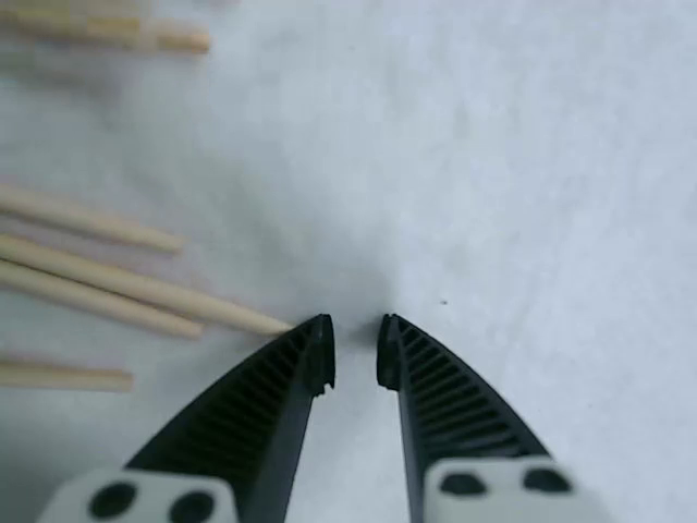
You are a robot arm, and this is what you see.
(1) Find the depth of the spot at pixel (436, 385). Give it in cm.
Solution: 10.2
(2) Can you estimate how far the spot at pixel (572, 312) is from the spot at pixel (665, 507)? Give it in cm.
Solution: 10.2
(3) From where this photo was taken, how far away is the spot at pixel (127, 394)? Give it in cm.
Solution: 14.0
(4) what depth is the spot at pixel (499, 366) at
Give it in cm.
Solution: 16.6
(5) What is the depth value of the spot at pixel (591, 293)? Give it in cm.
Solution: 16.4
